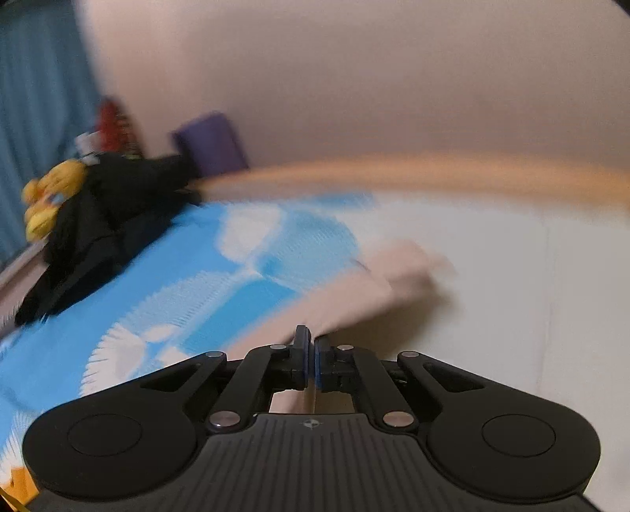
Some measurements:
* **distance from camera to the point at (296, 36) (centimetres):** 68.8
* **camera depth of the point at (161, 56) (centimetres):** 96.7
* **the point at (503, 218) depth (centimetres):** 34.6
* **the point at (511, 194) camera distance (centimetres):** 36.1
* **foreground pick, the point at (241, 166) vs the point at (530, 69):** point at (530, 69)
* **viewer distance to the point at (505, 155) (centimetres):** 59.6
